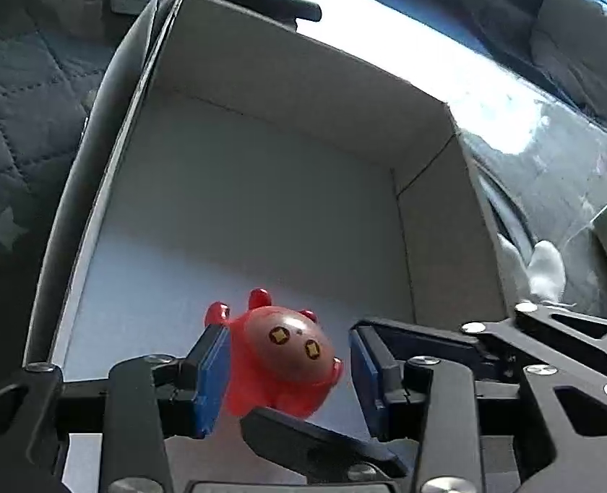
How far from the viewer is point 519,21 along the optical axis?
5.890 feet

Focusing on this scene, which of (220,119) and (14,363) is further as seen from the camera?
(220,119)

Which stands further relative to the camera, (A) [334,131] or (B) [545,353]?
(A) [334,131]

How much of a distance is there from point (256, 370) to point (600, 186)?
55.3 cm

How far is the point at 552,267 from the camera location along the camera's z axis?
0.361 metres

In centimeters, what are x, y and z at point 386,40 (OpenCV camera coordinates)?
(8.7, -21.2, 52.4)

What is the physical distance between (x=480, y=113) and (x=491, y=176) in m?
0.100

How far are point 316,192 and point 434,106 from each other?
0.321 ft

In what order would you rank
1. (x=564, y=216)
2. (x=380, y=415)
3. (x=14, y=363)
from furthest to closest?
(x=564, y=216) → (x=14, y=363) → (x=380, y=415)

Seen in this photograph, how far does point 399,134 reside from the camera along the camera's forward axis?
0.356 meters

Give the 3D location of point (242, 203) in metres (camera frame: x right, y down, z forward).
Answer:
(-0.034, -0.024, 0.295)

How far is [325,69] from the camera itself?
32.1cm

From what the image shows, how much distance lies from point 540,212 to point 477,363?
325 millimetres

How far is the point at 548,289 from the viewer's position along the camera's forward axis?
346 mm

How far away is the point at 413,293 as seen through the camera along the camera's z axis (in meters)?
0.311

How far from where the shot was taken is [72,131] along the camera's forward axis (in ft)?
0.900

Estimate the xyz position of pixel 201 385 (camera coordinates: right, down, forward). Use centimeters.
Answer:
(-2.1, 2.9, 10.7)

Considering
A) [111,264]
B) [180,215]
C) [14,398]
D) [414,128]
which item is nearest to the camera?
[14,398]

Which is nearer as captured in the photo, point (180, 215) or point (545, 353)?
point (545, 353)

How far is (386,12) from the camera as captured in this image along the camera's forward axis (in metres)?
0.571

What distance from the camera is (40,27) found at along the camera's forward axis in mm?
310

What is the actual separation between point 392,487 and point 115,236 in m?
0.208

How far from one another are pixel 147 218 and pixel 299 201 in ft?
0.311
